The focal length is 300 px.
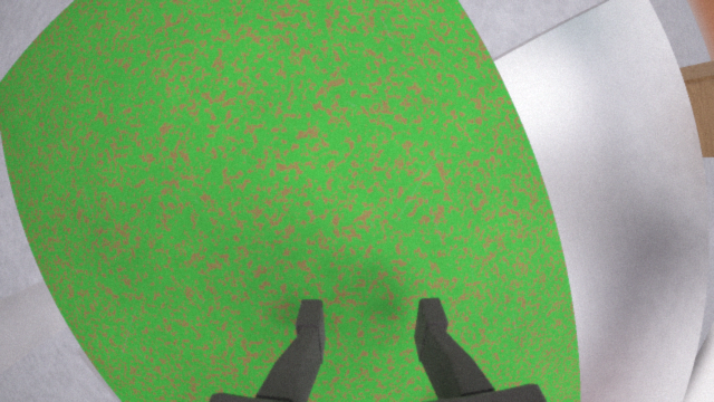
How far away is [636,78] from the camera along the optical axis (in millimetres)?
167

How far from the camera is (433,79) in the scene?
5.43 inches

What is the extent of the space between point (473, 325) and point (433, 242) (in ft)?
0.19

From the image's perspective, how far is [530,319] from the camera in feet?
0.52

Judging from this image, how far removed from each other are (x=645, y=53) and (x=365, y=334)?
351mm

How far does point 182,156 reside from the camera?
4.87 inches

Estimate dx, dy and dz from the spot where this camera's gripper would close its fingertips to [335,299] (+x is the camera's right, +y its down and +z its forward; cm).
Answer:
(-1.7, -0.7, 0.9)

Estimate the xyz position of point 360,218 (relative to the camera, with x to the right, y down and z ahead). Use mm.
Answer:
(2, 8, 138)

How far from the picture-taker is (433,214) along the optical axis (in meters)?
0.14

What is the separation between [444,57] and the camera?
0.14m

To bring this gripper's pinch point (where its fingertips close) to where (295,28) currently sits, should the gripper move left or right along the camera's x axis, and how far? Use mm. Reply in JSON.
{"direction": "left", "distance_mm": 36}

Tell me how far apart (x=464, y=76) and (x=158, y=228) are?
173 millimetres

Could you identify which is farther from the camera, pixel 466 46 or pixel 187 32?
pixel 466 46

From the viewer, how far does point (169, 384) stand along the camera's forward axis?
0.13 meters

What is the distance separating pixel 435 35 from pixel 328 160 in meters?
0.09

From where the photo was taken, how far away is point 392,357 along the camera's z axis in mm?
147

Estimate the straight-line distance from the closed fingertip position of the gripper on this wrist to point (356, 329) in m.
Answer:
0.02

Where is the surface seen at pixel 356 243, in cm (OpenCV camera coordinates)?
(0.0, 2.0, 13.9)

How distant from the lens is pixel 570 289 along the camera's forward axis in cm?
16.3

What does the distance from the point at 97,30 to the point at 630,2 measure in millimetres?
448

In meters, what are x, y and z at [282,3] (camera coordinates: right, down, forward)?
(-0.037, -0.098, 0.124)

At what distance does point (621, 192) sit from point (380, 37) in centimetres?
21.1
